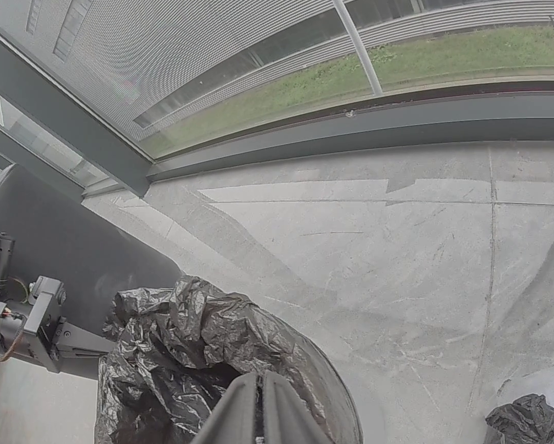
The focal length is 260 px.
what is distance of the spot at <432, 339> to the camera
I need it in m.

0.291

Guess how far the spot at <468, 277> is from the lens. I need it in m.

0.302

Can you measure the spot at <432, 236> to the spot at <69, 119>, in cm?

115.4

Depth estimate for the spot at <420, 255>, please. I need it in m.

0.354

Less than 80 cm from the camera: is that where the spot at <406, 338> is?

Yep

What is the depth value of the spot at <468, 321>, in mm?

277

